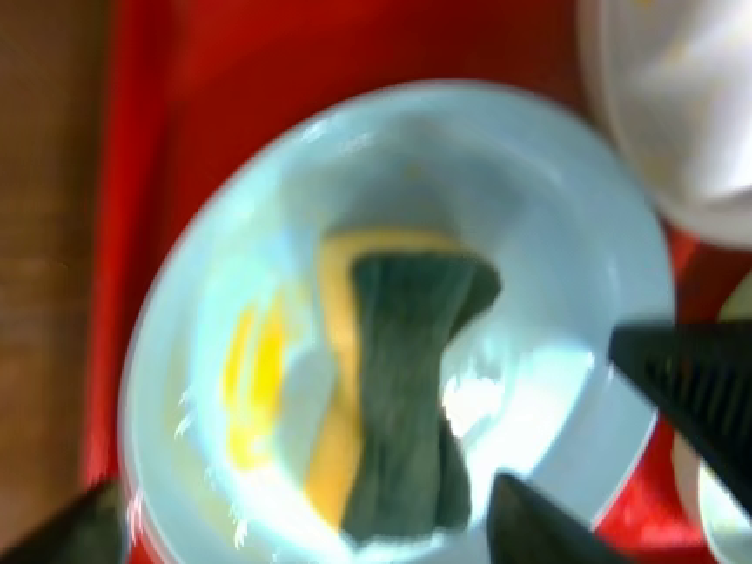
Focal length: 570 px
State the lateral offset of the red tray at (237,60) with respect to the gripper tips. (in millimetres)
Answer: Left by 20 mm
How far is it, along the gripper's heading, from the fingertips to the red tray, in millimetres?
Answer: Approximately 99 mm
Where does the red tray lie vertically with respect to the gripper's line of approach, according to the wrist camera, in millimetres?
Answer: Up by 64 mm
